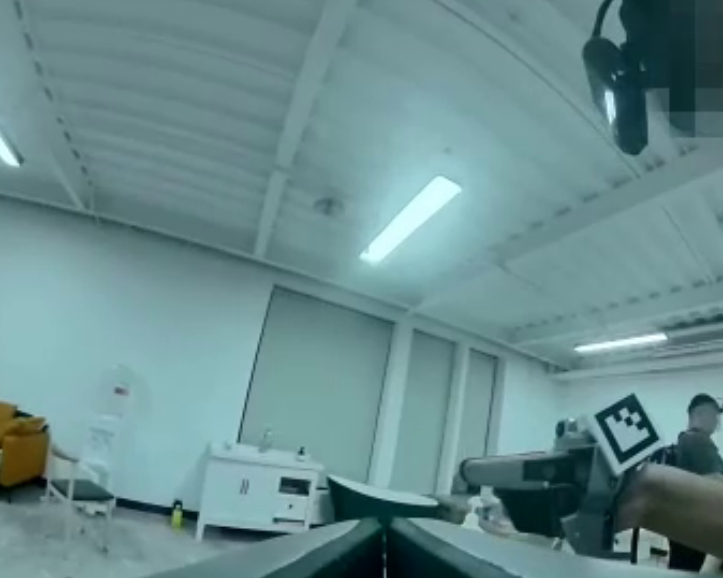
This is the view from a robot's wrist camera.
depth of point (524, 181)
A) 3.18 metres
B) 1.98 metres
B) 1.98 metres
Point (200, 342) — depth?
A) 0.85 metres
B) 3.00 metres
C) 0.45 metres
D) 1.60 metres
B) 3.00 metres
Need to know how much deeper point (494, 312) is than point (400, 484).
A) 0.56 metres
B) 1.02 metres
A) 0.56 metres
